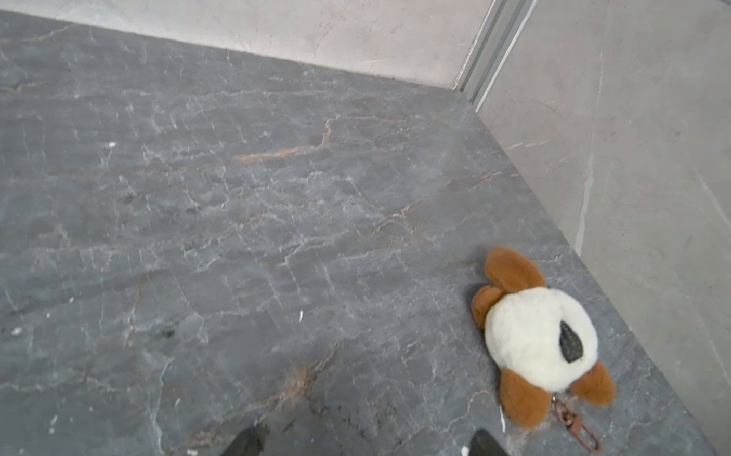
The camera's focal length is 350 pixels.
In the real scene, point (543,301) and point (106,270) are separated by 25.5 centimeters, point to point.
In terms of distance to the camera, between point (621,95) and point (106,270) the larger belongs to point (621,95).
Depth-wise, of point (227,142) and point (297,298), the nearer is point (297,298).
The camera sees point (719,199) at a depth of 28.7 centimeters.
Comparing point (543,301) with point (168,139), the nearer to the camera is point (543,301).
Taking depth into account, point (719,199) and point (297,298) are 35.4 centimeters apart.
